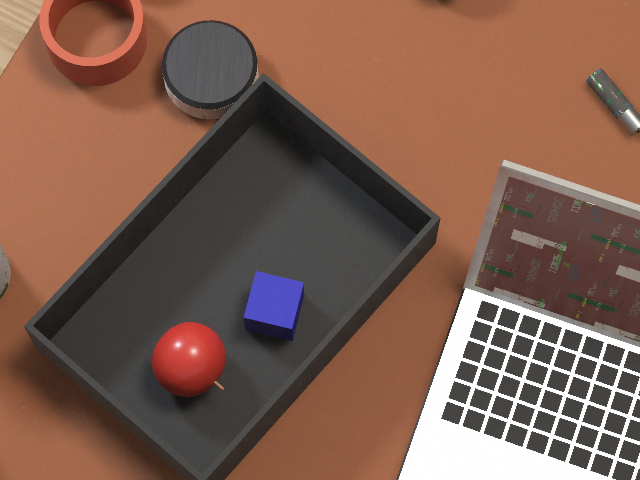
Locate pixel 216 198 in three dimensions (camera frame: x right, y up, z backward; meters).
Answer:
(-0.092, 0.037, -1.767)

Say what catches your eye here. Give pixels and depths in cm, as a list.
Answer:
- can (208, 68): 176.9 cm
- battery (615, 101): 177.9 cm

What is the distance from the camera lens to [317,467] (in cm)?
170.0

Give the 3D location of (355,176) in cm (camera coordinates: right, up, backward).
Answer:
(3.1, 5.6, -175.3)

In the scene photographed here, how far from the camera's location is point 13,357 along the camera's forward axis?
1728 mm

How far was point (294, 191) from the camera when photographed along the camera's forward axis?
5.804ft

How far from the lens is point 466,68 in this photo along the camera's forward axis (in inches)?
71.13

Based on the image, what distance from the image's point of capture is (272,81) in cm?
172.2

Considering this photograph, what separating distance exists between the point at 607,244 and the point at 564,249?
0.133 ft

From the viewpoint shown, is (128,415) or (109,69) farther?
(109,69)

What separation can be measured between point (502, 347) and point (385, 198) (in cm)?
16.4

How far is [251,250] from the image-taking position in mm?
1753

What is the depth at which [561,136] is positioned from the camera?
178.8 cm

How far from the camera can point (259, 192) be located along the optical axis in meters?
1.769

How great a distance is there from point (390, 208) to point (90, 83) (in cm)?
29.4

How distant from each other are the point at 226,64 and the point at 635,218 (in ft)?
1.338
